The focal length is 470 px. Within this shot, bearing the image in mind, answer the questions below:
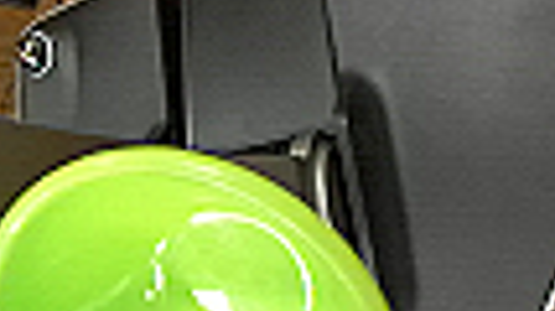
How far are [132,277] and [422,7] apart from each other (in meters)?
0.340

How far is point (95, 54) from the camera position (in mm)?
564

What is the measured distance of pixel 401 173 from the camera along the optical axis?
1.245 feet

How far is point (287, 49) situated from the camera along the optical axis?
485 mm

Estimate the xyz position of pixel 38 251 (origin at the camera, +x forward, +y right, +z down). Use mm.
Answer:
(132, -65, 27)

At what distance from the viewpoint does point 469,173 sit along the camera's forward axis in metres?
0.360

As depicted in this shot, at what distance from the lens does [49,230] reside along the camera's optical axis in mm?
129

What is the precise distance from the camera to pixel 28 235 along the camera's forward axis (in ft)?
0.410

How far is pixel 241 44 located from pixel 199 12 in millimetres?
76

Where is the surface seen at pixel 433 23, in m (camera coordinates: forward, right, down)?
(0.392, 0.131, -0.112)

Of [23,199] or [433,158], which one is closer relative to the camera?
[23,199]

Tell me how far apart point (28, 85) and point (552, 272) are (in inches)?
23.75

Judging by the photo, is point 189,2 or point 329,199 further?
point 189,2

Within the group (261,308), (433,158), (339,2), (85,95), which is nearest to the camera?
(261,308)

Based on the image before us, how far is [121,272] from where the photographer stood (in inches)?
6.00

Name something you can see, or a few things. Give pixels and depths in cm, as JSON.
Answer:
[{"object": "bright green bowl", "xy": [184, 292], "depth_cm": 16.1}]

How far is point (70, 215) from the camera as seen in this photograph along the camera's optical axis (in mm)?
127

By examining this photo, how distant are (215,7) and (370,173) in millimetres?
283
